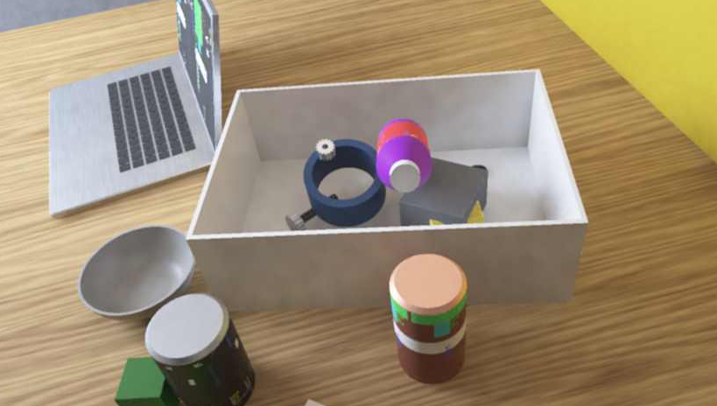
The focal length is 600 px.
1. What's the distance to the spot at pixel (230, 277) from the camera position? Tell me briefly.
Close to 0.622 m.
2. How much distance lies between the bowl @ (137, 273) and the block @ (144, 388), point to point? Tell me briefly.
That's roughly 0.194 m.
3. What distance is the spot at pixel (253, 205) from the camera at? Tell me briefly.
Depth: 0.781 m.
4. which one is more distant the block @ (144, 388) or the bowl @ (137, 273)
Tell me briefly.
The more distant is the bowl.
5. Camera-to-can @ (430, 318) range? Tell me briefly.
The can @ (430, 318) sits about 0.494 m away.
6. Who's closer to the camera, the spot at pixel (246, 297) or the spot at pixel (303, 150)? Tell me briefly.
Closer: the spot at pixel (246, 297)
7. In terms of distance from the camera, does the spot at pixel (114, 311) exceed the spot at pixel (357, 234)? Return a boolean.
True
